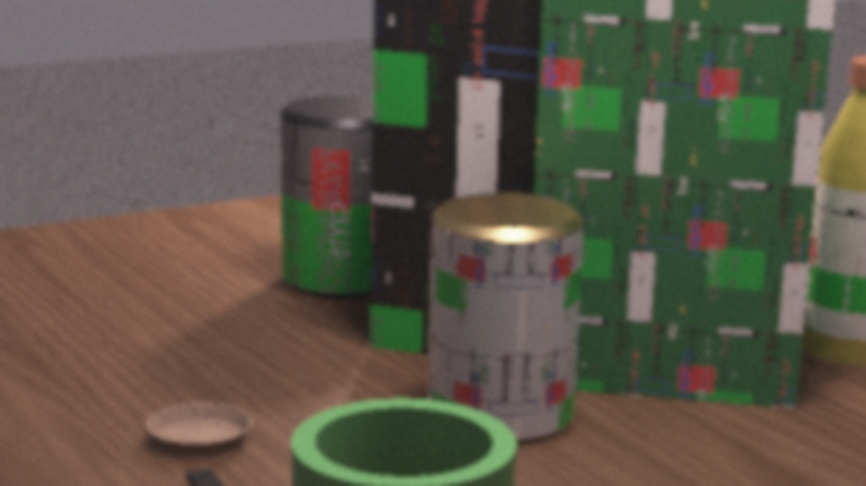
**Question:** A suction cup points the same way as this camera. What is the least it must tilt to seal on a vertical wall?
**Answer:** ~17°

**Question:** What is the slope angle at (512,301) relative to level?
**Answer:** ~90°

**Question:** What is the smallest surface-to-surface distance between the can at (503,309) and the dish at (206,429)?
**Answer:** ~8.9 cm

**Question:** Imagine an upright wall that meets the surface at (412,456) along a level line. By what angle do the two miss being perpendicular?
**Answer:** ~90°

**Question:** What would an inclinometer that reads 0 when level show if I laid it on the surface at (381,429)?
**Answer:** ~90°

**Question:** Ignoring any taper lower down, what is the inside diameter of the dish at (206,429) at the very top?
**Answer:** ~4.9 cm

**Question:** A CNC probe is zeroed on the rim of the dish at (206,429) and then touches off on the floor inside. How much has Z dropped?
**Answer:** ~0.7 cm

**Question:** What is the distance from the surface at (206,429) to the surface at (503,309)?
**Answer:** ~16.0 cm

